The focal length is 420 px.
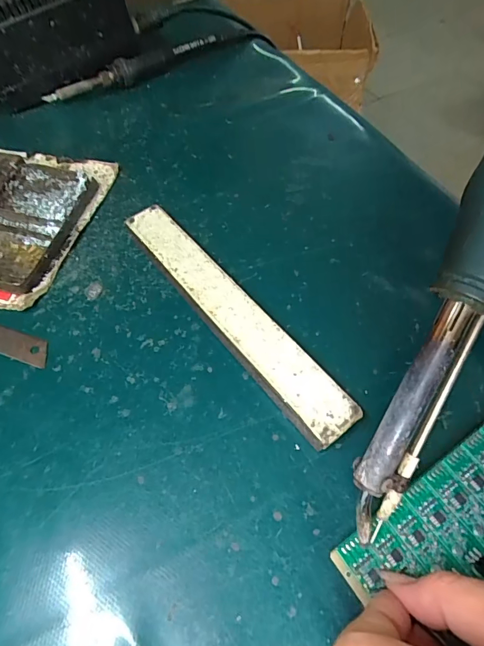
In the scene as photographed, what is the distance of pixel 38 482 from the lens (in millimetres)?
218

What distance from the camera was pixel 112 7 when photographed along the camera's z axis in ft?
1.214

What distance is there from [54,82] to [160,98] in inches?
3.94

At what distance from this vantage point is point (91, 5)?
36.3cm

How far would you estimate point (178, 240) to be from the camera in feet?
0.915

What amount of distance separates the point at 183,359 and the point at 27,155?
0.812ft

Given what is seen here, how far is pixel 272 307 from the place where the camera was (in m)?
0.267

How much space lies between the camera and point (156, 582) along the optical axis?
19.2 cm

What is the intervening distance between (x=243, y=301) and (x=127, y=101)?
0.276 metres

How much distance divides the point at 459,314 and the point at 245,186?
21.2cm

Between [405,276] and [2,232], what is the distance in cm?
28.4

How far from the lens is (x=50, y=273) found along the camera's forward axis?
0.952 feet

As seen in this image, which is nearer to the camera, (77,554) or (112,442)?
(77,554)

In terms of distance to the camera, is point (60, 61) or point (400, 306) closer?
point (400, 306)

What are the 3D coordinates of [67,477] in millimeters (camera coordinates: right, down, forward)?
(-91, 80, 219)

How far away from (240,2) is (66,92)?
100.9 cm

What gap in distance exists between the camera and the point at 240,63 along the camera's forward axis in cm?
43.5

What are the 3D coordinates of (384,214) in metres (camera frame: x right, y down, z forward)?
(0.104, -0.079, 0.304)

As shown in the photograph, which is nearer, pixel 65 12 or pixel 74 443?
pixel 74 443

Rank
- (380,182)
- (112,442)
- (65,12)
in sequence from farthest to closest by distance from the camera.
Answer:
1. (65,12)
2. (380,182)
3. (112,442)

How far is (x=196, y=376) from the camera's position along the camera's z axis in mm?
245

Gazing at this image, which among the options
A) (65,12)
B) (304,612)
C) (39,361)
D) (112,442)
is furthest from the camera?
(65,12)

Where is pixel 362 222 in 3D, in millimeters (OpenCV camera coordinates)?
(87, -73, 302)
